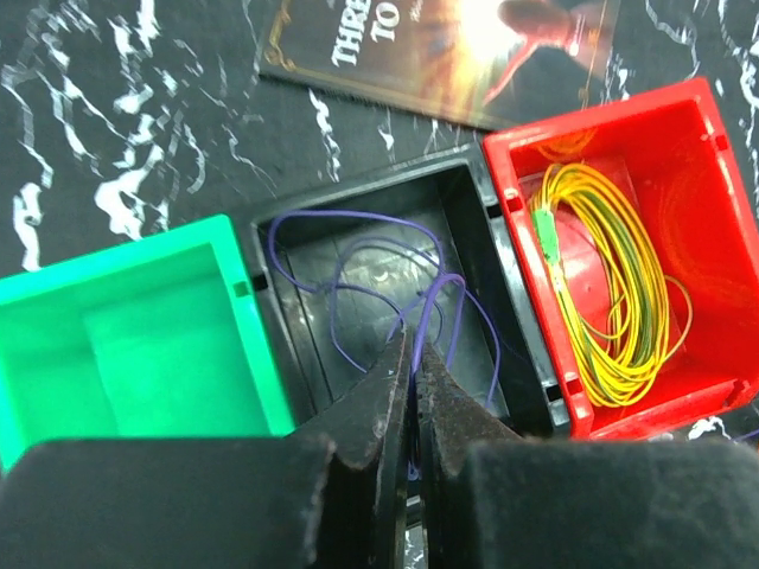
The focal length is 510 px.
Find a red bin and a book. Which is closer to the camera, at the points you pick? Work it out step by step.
Red bin: at (649, 139), depth ≈ 28.6 cm
Book: at (489, 64), depth ≈ 31.5 cm
Compare the depths: 28.6 < 31.5
Closer to the camera: red bin
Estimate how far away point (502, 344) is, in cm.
27.6
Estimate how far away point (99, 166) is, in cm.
30.0
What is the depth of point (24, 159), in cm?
29.7
